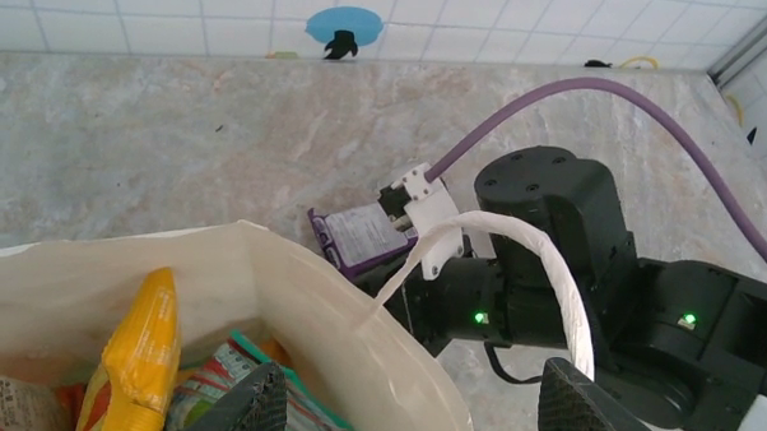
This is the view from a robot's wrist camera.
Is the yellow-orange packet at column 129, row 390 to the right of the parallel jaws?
No.
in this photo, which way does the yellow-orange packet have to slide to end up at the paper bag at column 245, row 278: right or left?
Right.
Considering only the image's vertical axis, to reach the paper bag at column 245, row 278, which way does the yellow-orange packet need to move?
Up.
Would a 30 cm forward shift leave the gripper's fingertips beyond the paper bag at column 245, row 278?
Yes.
